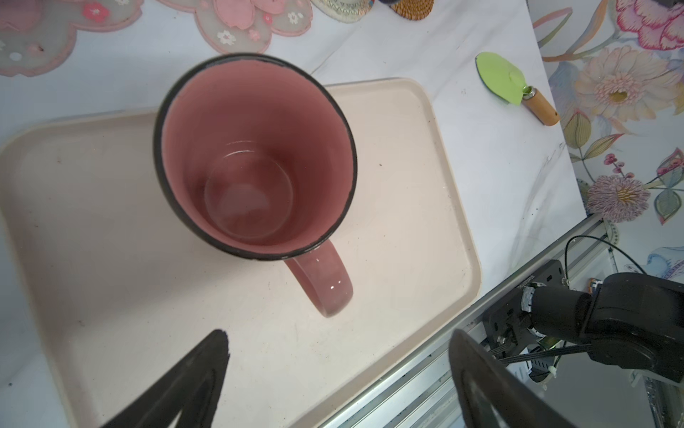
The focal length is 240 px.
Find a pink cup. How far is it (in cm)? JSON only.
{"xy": [243, 94], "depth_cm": 12.0}
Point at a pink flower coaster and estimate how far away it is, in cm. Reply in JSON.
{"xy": [236, 24], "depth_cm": 22.5}
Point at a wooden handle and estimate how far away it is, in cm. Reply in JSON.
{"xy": [538, 104], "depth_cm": 40.1}
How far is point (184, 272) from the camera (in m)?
0.19
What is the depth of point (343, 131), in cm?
12.4
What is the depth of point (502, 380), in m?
0.07
